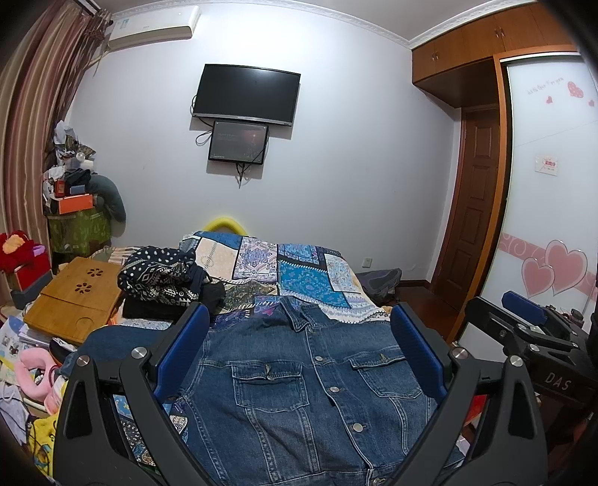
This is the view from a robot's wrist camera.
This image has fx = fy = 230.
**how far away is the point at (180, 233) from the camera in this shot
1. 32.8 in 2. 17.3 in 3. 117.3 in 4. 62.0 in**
4

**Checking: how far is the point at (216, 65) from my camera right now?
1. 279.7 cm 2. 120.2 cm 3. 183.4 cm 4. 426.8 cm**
2

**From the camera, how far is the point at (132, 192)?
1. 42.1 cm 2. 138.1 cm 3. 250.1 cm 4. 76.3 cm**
2

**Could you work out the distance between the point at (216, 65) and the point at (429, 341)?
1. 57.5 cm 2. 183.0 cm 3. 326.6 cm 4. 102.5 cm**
2

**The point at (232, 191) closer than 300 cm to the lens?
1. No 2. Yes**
2

